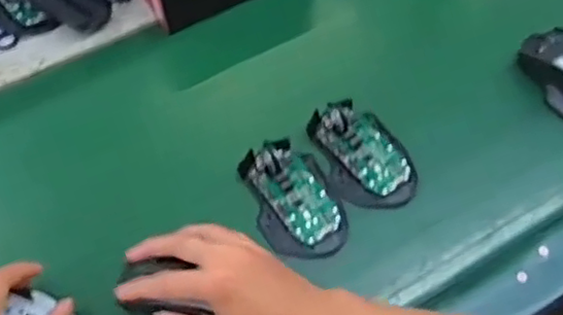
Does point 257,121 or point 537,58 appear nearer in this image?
point 537,58

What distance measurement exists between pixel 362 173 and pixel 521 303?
0.551ft

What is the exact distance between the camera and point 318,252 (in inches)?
20.93

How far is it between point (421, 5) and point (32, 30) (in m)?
0.521

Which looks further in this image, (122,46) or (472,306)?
(122,46)

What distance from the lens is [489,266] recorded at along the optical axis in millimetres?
530

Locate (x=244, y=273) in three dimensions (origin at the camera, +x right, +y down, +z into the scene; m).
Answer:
(-0.026, 0.081, 0.447)

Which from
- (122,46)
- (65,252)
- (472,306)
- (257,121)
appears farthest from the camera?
(257,121)

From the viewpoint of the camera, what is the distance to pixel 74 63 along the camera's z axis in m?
0.656

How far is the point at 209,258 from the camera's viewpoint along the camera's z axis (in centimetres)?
46.1

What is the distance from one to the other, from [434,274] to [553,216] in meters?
0.123

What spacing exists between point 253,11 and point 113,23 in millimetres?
151

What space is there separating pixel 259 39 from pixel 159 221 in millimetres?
237

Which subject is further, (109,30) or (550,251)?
(109,30)

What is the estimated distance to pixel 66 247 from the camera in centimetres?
58.0

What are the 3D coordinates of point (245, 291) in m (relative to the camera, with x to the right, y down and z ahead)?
(-0.024, 0.092, 0.436)

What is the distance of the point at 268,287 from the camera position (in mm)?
444

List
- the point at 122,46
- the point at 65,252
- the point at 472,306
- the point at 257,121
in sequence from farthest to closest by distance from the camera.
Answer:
the point at 257,121 → the point at 122,46 → the point at 65,252 → the point at 472,306

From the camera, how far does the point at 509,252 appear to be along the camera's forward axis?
53.7 cm

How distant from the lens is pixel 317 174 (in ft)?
1.893

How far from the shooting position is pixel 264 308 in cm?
43.6

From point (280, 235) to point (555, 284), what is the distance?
8.96 inches

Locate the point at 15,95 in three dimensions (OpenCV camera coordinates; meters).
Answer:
(-0.267, -0.063, 0.646)
